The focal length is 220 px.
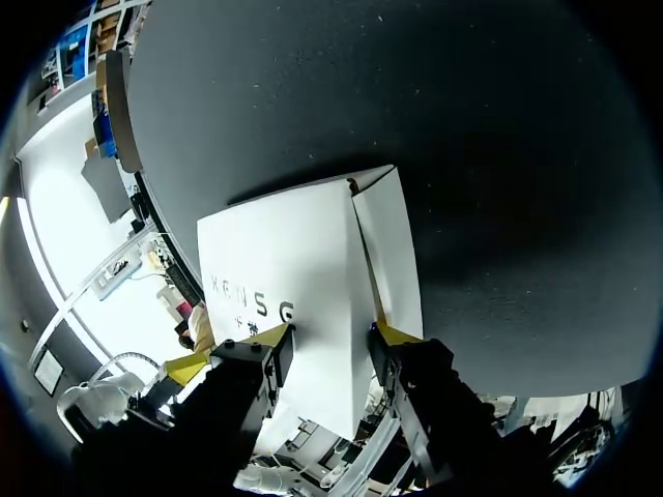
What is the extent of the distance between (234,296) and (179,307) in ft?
10.926

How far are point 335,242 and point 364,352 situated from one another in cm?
6.2

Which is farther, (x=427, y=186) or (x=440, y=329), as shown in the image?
(x=440, y=329)

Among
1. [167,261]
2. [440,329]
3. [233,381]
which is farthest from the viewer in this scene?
[167,261]

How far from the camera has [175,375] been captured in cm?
12.6

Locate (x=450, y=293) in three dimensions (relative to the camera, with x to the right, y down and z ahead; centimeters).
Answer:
(7.3, 2.8, 12.2)

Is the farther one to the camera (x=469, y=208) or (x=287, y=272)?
(x=287, y=272)

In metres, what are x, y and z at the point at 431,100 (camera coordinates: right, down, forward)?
(0.042, -0.064, 0.071)

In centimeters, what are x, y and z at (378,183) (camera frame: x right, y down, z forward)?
(1.9, -2.7, 8.8)

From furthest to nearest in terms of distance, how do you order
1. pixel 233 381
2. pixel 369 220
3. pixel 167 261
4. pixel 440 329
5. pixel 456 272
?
1. pixel 167 261
2. pixel 440 329
3. pixel 456 272
4. pixel 369 220
5. pixel 233 381

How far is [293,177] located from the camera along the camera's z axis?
0.467ft

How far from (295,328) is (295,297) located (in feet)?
0.068

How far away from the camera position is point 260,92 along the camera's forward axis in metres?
0.113

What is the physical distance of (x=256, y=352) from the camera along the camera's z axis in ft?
0.251

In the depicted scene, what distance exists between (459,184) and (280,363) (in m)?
0.116

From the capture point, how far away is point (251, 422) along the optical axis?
4.7 centimetres

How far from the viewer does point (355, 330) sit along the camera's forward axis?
0.324 ft

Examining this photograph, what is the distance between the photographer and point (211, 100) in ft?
0.460

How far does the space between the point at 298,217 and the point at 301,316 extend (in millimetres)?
53

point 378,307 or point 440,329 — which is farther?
point 440,329

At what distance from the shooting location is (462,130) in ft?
0.233

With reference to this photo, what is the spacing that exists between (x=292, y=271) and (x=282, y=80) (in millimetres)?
115

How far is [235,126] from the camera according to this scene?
144 mm
